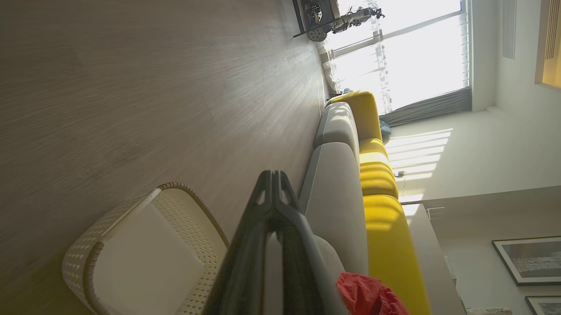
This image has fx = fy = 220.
Looking at the surface at (176, 24) and the surface at (497, 60), what sits nearer the lens is the surface at (176, 24).
The camera sees the surface at (471, 100) at a depth of 12 feet.
Out of the surface at (305, 196) and the surface at (82, 26), the one further from the camera is the surface at (305, 196).
The depth at the surface at (412, 231) is 6 feet.
